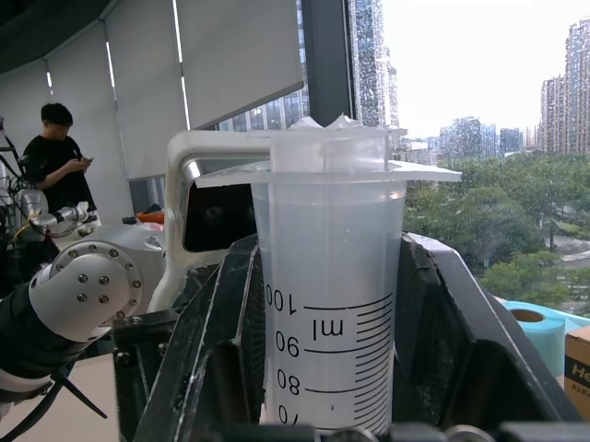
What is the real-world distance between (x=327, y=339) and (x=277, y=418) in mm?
29

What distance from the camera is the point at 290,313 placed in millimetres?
80

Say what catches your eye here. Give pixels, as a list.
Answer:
- person (57, 157)

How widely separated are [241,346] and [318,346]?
0.025m

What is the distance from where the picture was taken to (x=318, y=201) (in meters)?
0.072

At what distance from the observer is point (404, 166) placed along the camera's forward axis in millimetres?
81

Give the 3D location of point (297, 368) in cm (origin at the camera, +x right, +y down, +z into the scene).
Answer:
(0.1, 3.4, 8.3)

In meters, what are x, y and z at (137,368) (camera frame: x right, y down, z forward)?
(-0.046, 0.045, 0.108)

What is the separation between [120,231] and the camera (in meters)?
0.228

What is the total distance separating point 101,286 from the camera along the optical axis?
0.208 metres

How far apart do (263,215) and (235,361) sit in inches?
1.23

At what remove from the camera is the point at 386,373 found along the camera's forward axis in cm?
8.8

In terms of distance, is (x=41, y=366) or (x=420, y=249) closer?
(x=420, y=249)

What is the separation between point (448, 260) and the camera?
2.90 inches

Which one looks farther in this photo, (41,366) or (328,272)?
(41,366)

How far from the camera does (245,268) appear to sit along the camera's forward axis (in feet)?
0.255

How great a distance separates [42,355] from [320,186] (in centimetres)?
23.1

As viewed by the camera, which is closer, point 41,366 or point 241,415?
point 241,415
